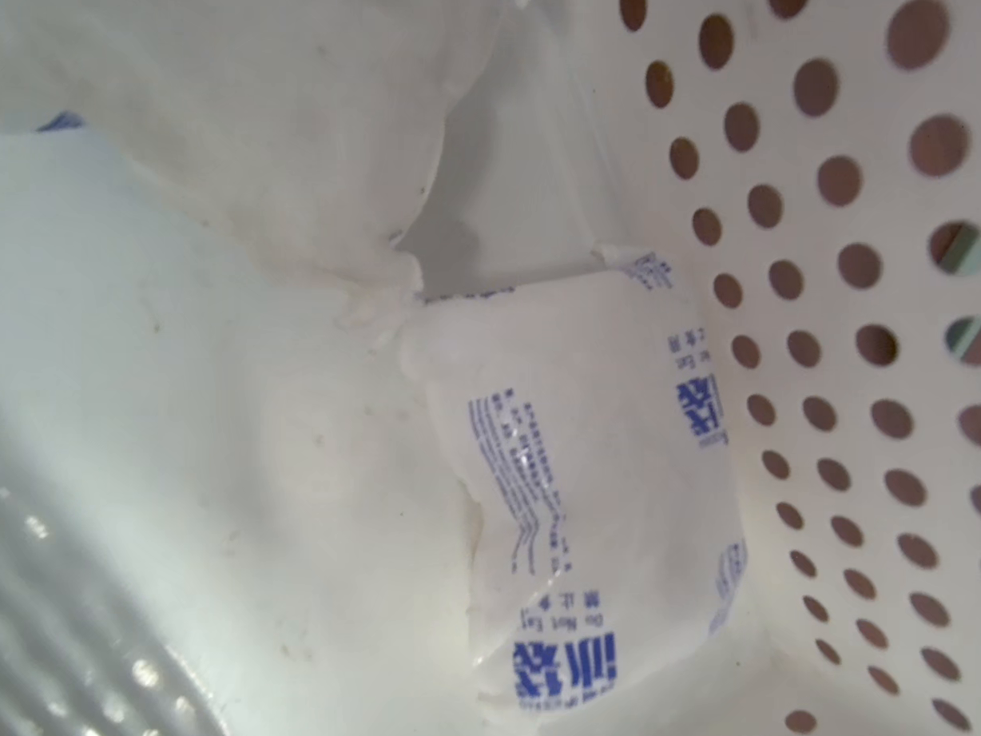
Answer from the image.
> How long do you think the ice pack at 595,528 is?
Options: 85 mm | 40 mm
85 mm
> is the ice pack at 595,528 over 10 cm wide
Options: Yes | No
No
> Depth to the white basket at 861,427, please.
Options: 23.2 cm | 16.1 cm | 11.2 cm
11.2 cm
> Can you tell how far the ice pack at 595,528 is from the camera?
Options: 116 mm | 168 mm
116 mm
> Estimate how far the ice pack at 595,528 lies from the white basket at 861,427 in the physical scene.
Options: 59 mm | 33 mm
59 mm
